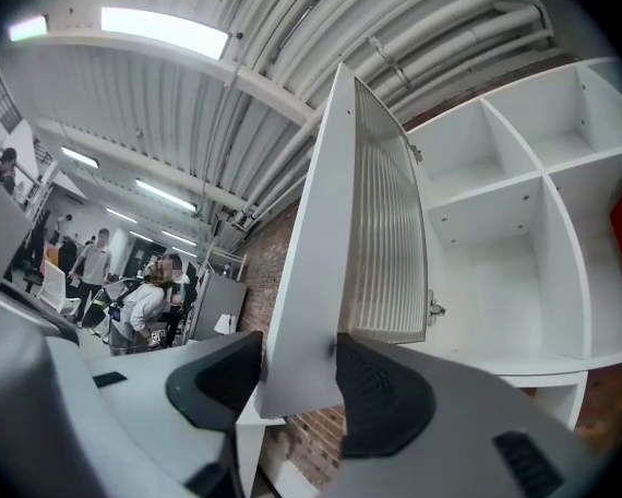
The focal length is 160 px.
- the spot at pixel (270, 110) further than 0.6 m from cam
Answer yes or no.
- yes
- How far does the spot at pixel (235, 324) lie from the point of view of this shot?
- around 1.46 m
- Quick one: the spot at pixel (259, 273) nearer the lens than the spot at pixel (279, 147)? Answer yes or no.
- no
